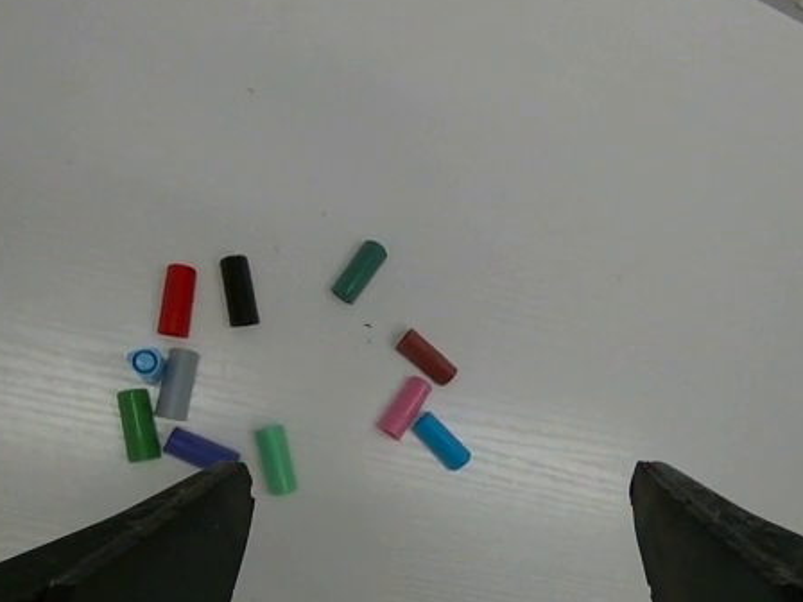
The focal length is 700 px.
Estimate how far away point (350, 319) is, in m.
0.330
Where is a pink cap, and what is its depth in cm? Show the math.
Pixel: (404, 407)
Edge pixels: (387, 434), (423, 381)
Size in pixels = √((423 - 387)² + (434 - 381)²) = 64 px
Actual size ≈ 3.1 cm
Distance = focal length × actual size / size in pixels = 700 × 3.1 / 64 = 33.9 cm
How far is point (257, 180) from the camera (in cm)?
31.8
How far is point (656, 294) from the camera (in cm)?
39.3
